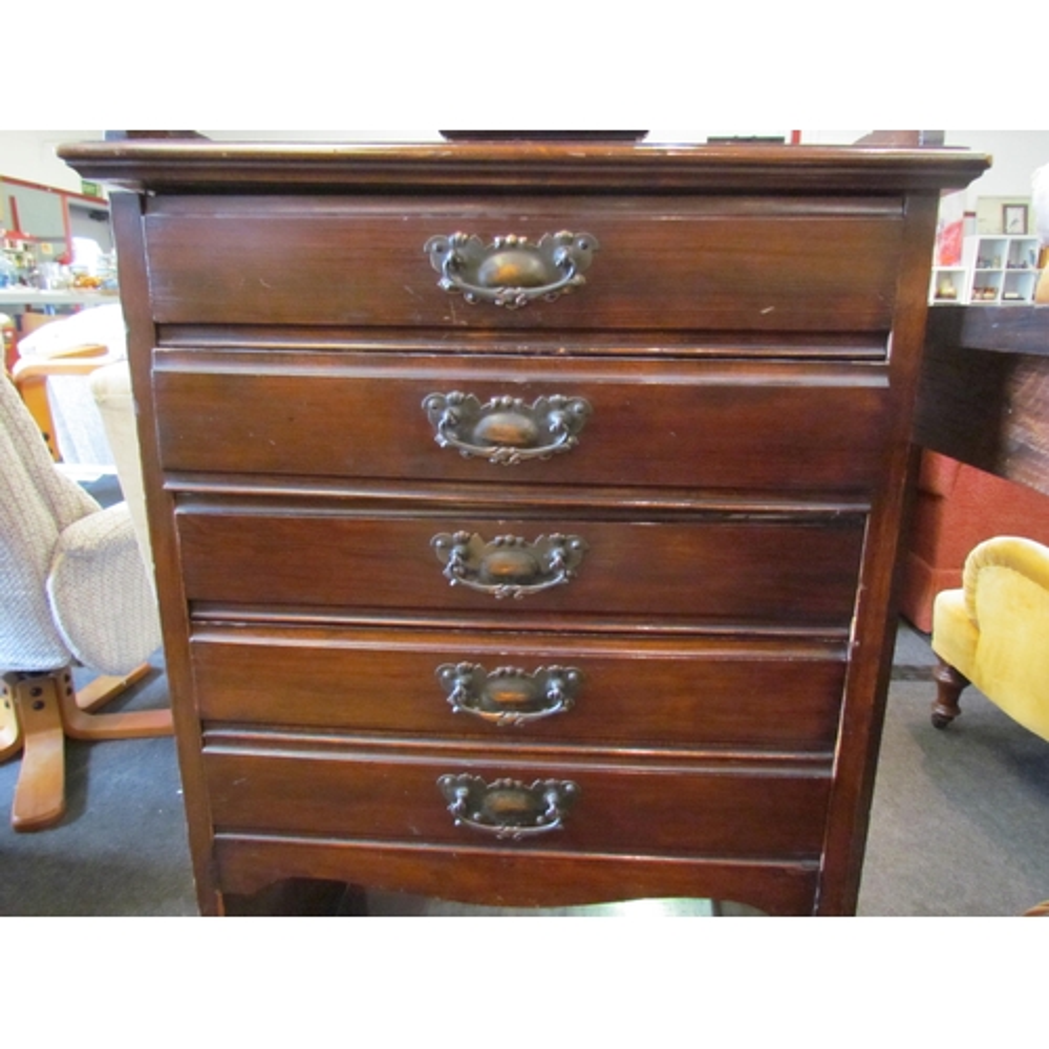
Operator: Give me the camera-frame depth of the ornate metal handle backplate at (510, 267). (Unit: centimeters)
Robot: Around 54 centimeters.
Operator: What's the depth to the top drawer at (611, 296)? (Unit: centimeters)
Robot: About 55 centimeters from the camera.
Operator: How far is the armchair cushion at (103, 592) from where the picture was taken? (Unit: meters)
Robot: The camera is 1.01 meters from the armchair cushion at (103, 592).
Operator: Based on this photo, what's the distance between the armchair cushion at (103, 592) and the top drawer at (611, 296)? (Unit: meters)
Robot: About 0.73 meters, straight-line.
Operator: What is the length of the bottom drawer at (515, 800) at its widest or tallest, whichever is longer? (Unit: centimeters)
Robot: Estimated 43 centimeters.
